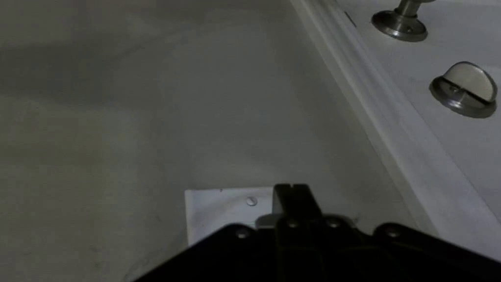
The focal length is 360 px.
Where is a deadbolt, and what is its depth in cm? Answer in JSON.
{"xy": [465, 90], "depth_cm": 34.7}
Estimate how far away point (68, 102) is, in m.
0.271
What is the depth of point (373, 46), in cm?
40.7
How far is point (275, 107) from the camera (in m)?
0.298
